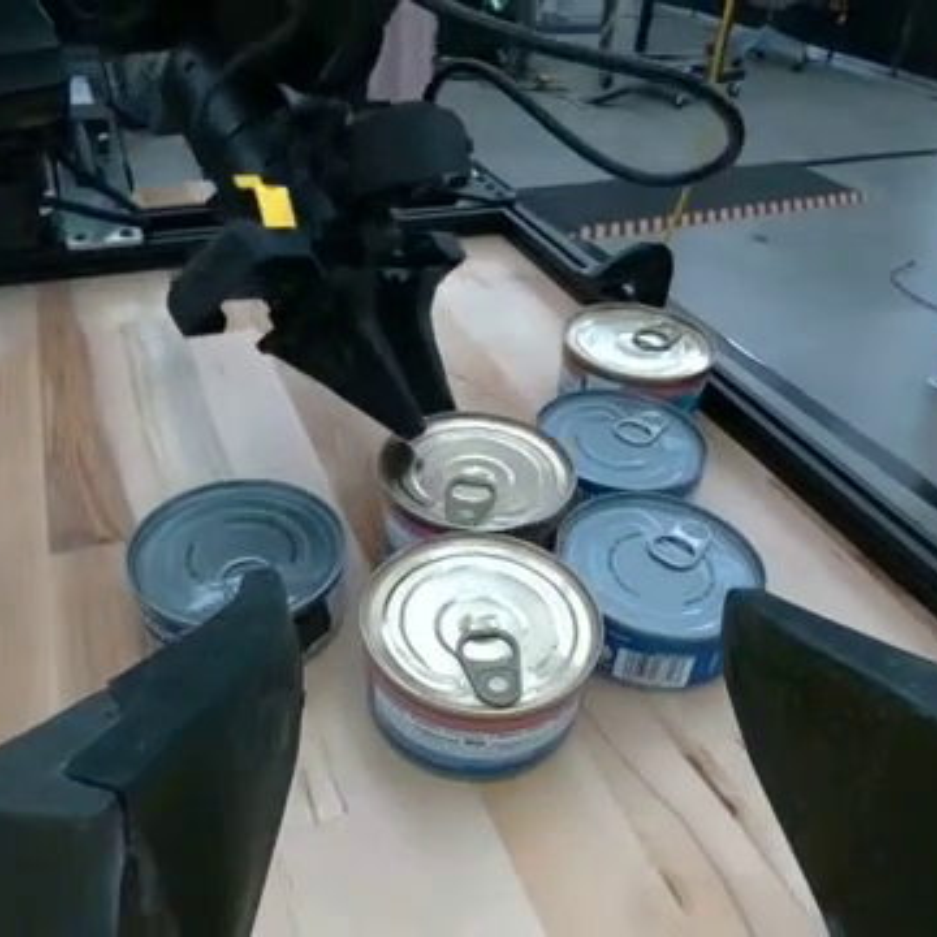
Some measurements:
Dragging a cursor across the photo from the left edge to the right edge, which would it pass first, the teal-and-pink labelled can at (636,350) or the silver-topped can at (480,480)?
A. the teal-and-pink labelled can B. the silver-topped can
B.
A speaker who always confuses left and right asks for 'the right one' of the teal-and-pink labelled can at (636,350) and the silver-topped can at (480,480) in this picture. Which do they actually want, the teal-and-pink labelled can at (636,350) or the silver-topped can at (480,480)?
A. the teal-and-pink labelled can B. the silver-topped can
B.
